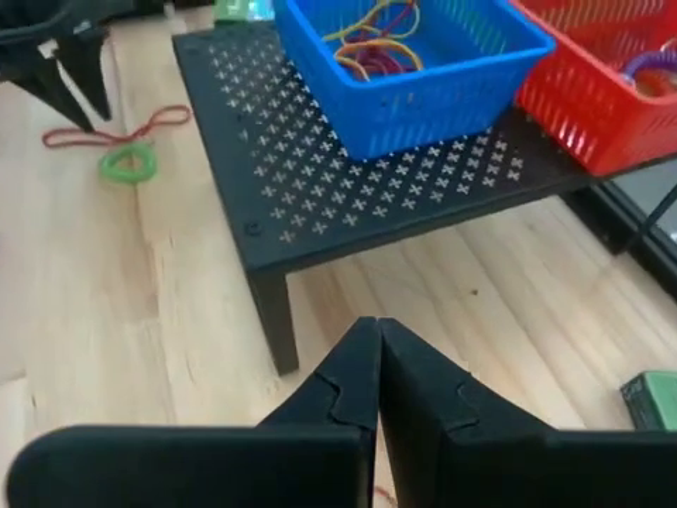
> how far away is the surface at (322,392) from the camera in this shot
6.8 centimeters.
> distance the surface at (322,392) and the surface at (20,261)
39.3 centimeters.
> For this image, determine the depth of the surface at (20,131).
46.1 centimeters.
